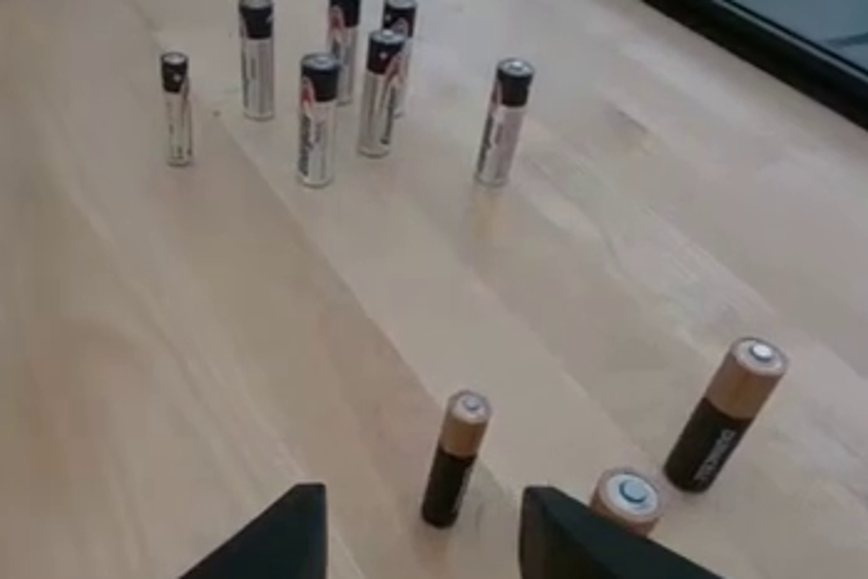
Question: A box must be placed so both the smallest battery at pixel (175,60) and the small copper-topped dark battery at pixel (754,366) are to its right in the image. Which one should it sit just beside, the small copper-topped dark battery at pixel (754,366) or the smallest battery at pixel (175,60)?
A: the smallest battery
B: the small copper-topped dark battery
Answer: A

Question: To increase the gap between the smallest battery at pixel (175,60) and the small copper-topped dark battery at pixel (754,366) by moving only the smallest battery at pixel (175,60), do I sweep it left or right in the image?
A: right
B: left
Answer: B

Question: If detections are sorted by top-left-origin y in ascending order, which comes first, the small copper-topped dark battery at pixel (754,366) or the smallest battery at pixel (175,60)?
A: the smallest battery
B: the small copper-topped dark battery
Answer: A

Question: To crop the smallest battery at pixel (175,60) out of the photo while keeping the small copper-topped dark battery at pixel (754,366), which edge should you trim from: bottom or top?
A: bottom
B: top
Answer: B

